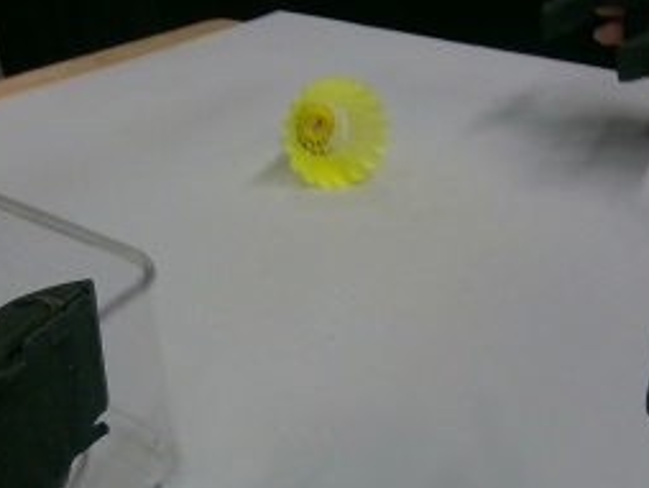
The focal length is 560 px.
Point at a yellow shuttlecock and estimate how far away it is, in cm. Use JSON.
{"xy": [338, 121], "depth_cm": 33.3}
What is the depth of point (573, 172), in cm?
37.3
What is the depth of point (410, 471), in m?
0.19
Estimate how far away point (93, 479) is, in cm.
17.6
